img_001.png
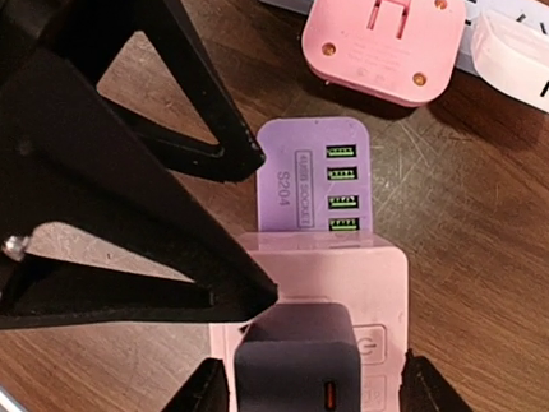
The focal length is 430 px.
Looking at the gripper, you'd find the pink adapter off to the right in this shot.
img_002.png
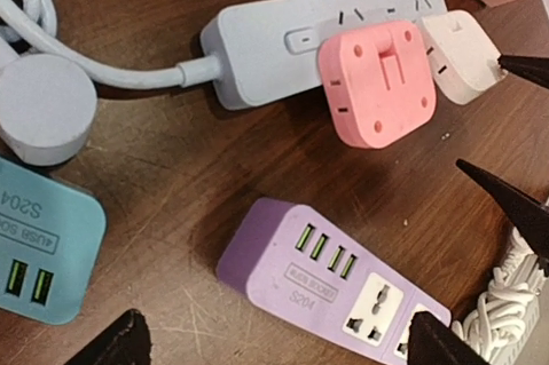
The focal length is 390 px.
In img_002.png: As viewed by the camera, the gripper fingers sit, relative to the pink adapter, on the left.
